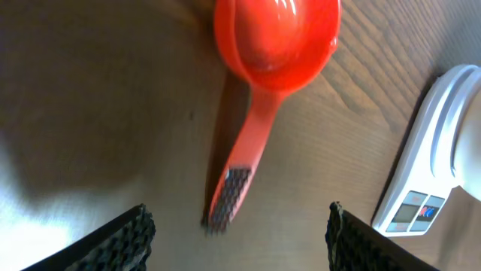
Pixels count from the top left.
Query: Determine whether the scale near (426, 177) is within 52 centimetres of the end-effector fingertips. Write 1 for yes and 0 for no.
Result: 1
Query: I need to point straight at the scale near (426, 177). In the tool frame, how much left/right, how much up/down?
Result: right by 20.6 centimetres / down by 8.8 centimetres
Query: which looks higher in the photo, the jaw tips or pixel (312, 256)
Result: the jaw tips
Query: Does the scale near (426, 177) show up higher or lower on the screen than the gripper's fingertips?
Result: higher
